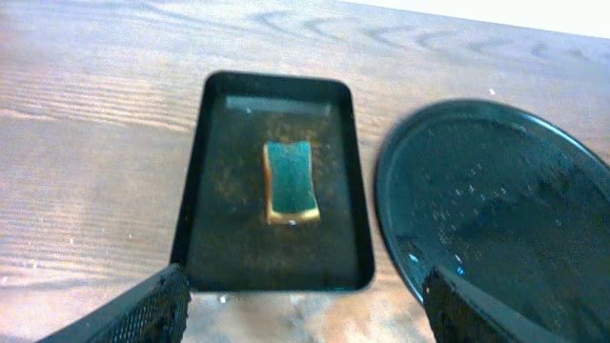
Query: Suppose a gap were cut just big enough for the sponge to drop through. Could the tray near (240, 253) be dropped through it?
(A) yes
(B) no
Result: B
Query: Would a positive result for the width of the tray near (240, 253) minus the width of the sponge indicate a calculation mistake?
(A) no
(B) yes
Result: A
